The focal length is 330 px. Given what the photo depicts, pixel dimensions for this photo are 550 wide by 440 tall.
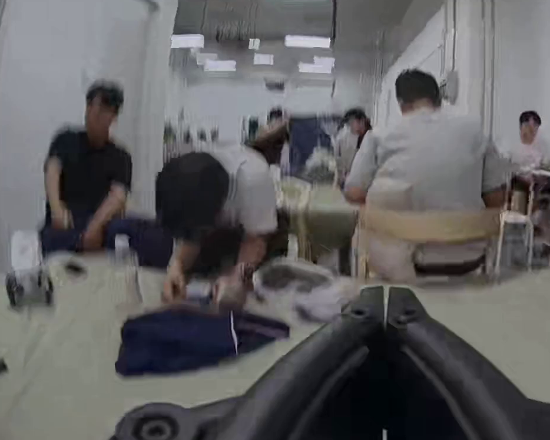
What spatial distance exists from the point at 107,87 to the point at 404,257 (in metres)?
1.638

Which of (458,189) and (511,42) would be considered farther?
(511,42)

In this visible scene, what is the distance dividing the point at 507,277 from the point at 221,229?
1.038 metres

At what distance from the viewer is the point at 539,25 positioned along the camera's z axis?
2297 mm

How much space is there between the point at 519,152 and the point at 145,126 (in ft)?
12.912

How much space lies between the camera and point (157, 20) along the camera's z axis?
325.4 cm

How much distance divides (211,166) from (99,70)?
98.98 inches

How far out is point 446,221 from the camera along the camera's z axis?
95.4 cm

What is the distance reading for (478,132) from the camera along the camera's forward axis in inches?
38.68

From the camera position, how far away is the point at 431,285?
3.339 feet

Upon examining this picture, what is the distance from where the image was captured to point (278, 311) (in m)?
0.926

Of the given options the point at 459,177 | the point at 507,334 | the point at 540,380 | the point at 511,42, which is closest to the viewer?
the point at 540,380

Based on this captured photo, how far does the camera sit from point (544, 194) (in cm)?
222.2

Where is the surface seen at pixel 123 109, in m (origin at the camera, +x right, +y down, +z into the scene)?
(-1.612, -1.007, 3.176)

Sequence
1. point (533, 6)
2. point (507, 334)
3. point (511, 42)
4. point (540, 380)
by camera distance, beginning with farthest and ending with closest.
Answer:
1. point (511, 42)
2. point (533, 6)
3. point (507, 334)
4. point (540, 380)

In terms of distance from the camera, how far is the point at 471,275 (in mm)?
1060

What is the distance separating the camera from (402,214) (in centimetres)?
100.9

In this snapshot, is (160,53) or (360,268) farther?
(160,53)

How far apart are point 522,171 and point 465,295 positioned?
227.5cm

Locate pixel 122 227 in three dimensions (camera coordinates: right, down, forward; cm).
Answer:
(-73.9, 5.9, 156.2)

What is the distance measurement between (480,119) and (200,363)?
381.4 cm

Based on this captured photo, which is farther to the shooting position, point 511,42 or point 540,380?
point 511,42

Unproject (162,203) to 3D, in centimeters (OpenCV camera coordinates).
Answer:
(-30.2, -3.3, 88.2)
